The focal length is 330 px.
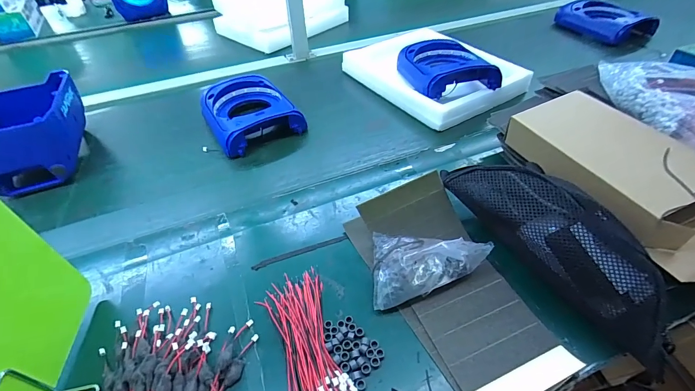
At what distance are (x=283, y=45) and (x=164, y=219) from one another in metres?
0.602

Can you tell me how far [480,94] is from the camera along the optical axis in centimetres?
67.4

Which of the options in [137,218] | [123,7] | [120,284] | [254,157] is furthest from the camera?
[123,7]

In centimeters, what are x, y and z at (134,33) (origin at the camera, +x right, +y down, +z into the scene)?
(-73.4, -55.8, 115.2)

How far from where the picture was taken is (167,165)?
2.092 ft

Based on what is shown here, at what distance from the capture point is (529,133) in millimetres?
487

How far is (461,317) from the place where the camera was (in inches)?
15.30

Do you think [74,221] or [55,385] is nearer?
[55,385]

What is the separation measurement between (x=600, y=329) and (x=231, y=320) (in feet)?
1.372

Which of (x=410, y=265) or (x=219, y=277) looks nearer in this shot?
(x=410, y=265)

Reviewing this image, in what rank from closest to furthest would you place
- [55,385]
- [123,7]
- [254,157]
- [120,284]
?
[55,385]
[120,284]
[254,157]
[123,7]

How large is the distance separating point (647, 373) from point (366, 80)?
69.5 centimetres

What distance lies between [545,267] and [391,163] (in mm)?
293

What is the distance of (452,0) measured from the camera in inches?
54.16

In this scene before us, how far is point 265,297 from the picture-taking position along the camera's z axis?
424 mm

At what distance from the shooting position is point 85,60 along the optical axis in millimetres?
1181

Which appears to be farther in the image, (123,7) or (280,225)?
(123,7)

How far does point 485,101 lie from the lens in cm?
67.1

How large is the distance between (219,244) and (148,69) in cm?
105.1

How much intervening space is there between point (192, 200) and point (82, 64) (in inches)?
40.13

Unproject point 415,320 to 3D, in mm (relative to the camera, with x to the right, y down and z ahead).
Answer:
(79, 146, 390)

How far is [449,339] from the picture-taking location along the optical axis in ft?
1.221

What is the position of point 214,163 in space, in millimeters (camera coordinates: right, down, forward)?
(-252, -61, 634)
